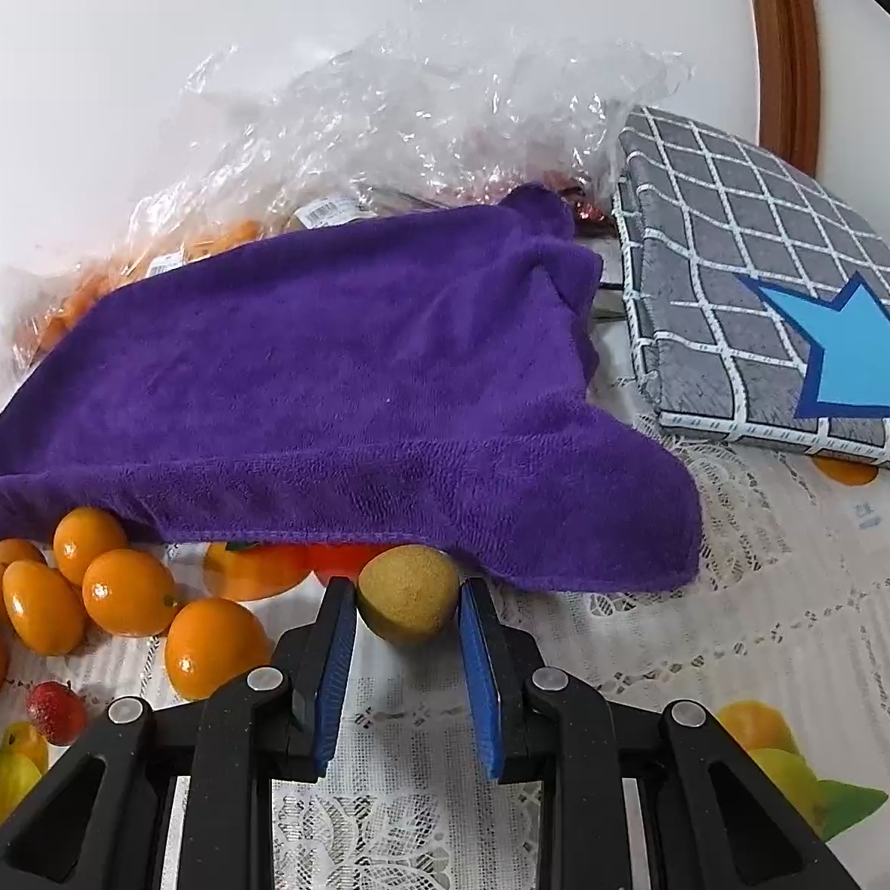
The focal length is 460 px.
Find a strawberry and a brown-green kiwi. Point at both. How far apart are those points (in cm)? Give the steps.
Strawberry: at (57, 710), depth ~ 10.8 cm
Brown-green kiwi: at (410, 590), depth ~ 11.2 cm
Gap across the image ~ 12.9 cm
Depth gap = 11.2 - 10.8 = 0.4 cm
Total distance = sqrt(gap across the image**2 + depth gap**2) = sqrt(12.9**2 + 0.4**2) = 12.9 cm
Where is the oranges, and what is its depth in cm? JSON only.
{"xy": [128, 590], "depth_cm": 12.9}
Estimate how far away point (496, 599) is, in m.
0.13
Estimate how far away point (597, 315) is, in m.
0.22
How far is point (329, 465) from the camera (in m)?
0.13
